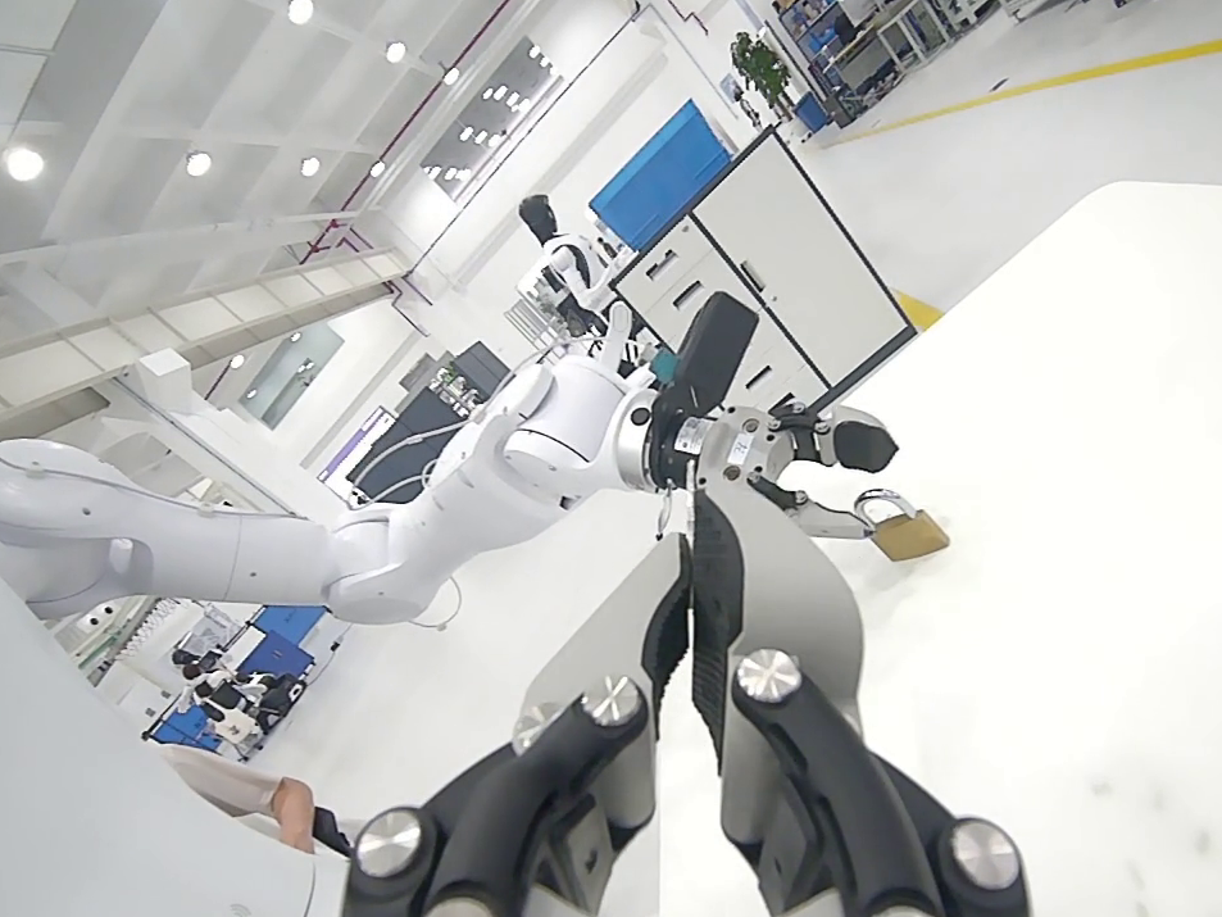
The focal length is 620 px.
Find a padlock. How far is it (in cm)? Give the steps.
Position in the image: (907, 531)
Opposite edges: (864, 492), (927, 555)
Size in the image = sqrt((927 - 864)^2 + (555 - 492)^2) = 89 px
Physical size ≈ 5.9 cm
Distance from the camera = focal length * physical size / size in the image = 620 * 5.9 / 89 = 41.1 cm
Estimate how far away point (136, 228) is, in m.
3.985
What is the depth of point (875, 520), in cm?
41.4
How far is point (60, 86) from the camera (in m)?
2.857
